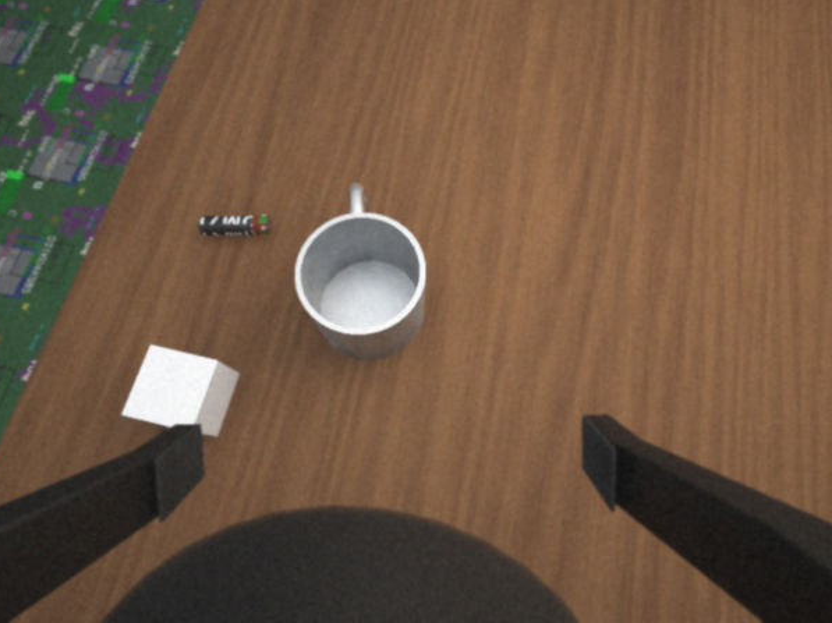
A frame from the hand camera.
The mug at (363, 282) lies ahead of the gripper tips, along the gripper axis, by 0.25 metres.
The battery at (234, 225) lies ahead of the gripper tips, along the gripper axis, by 0.25 metres.
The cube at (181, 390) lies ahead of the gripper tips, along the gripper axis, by 0.17 metres.
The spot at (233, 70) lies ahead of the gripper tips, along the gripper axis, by 0.33 metres.
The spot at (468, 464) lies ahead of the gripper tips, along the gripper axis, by 0.20 metres.
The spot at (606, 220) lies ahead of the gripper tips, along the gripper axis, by 0.27 metres.
